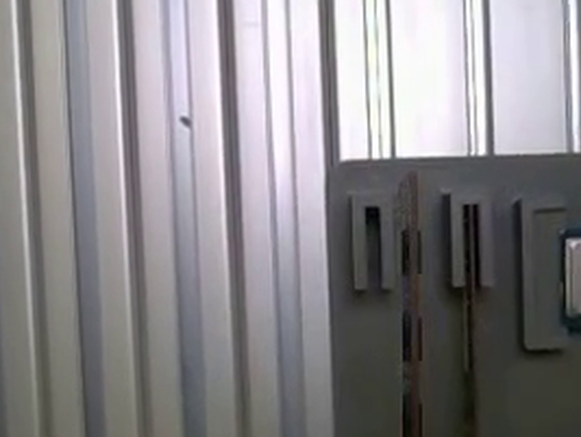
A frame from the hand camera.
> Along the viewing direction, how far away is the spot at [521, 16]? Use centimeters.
34.0 cm
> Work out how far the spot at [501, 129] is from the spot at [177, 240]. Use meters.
0.135 m
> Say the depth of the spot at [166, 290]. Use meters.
0.345 m
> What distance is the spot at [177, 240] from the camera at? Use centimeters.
34.5 cm
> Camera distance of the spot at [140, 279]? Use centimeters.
34.6 cm
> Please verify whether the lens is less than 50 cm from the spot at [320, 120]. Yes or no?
Yes
